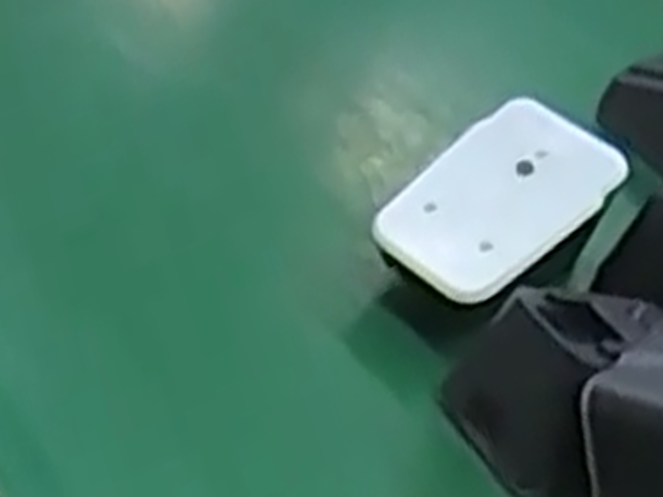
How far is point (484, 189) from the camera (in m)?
0.403
